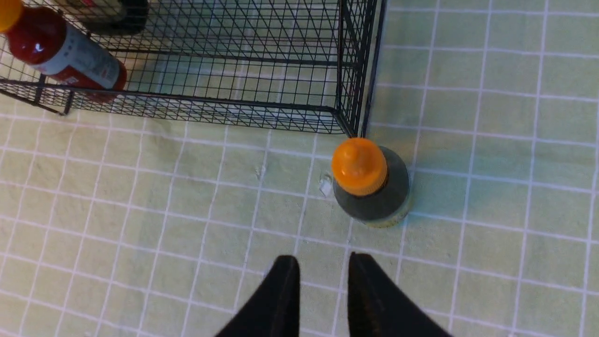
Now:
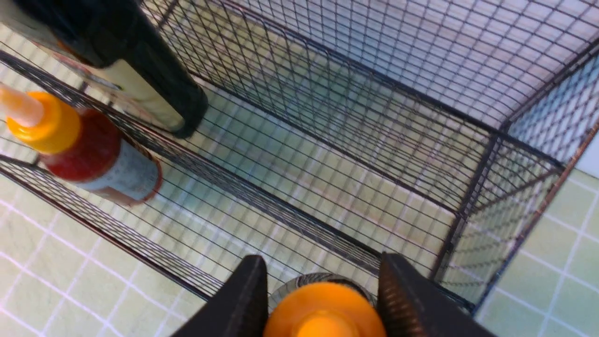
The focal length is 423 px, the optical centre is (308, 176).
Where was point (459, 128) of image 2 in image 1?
out of view
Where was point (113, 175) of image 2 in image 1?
[67, 51]
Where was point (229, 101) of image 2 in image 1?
[166, 2]
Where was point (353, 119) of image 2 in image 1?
out of view
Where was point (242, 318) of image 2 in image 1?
on the gripper
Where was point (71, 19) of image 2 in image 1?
out of view
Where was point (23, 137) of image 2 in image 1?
out of view
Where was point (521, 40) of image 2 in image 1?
out of view
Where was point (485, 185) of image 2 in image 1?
out of view
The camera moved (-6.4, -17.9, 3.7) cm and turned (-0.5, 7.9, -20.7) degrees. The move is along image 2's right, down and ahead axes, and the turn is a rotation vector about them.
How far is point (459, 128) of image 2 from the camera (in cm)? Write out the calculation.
Same point in image 1: out of view, so can't triangulate
Estimated depth ≈ 38.8 cm
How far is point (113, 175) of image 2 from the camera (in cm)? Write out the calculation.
Same point in image 1: (67, 51)
Lens distortion: small
With the camera's turn undone = (67, 51) rotated by (0.5, -7.9, 20.7) degrees = (52, -59)
Parallax in y = -59 - 175 = -234 px
Pixels from centre = -59 - 176 = -235 px
Depth = (focal length · move down - pixels from centre · move ahead) / parallax = (423 · (-17.9) - (-235) · 3.7) / (-234) = (-7571.7 - (-869.5)) / (-234) = -6702.2 / (-234) = 28.6 cm
